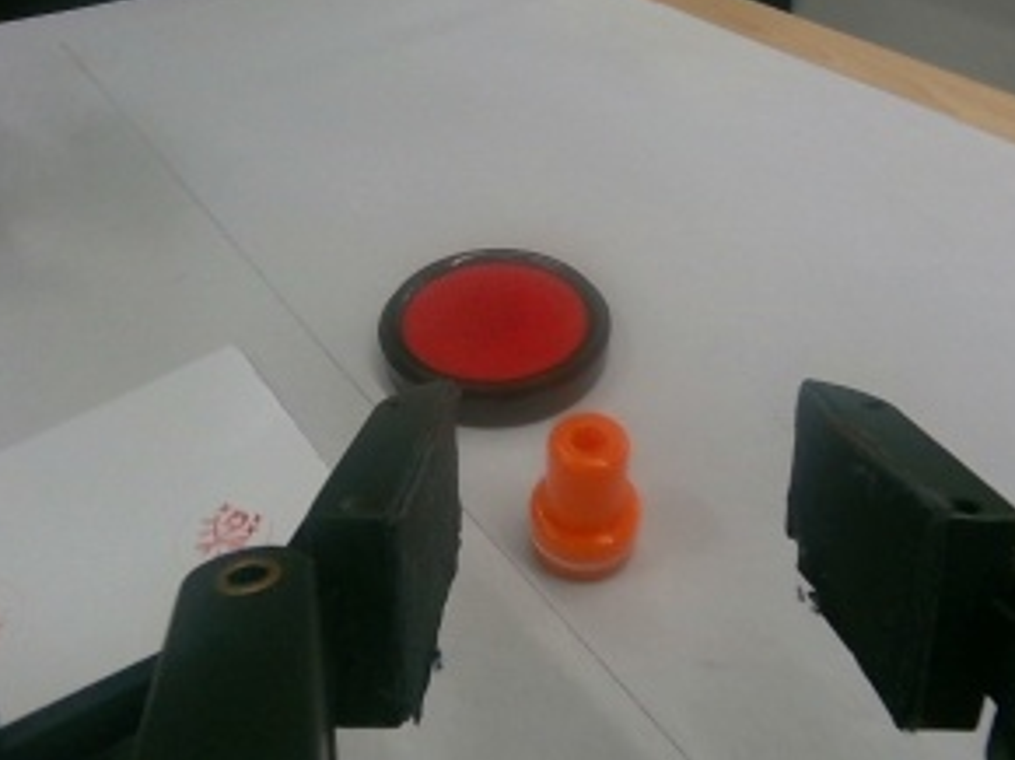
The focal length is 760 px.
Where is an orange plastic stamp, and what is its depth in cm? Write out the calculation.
Pixel: (582, 506)
Endpoints: (586, 415), (586, 576)
Size in the image = 576 − 415 = 161 px
True size ≈ 3.8 cm
Distance from the camera = focal length × true size ÷ size in the image = 760 × 3.8 ÷ 161 = 17.9 cm
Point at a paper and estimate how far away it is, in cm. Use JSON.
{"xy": [1, 579], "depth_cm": 18.0}
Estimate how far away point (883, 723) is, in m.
0.158
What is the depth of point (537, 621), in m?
0.174
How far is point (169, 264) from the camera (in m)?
0.269
